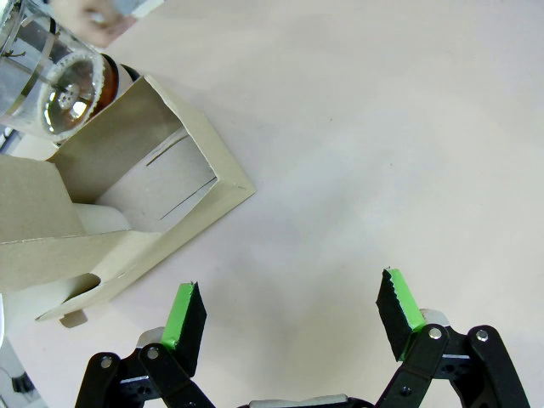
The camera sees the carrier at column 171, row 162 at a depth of 252 mm.
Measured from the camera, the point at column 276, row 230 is 238 mm away.
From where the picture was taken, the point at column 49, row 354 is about 267 mm away.
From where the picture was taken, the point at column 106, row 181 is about 246 mm away.
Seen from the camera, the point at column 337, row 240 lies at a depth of 231 mm.
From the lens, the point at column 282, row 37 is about 245 mm away.
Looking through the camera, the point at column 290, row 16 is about 245 mm away.
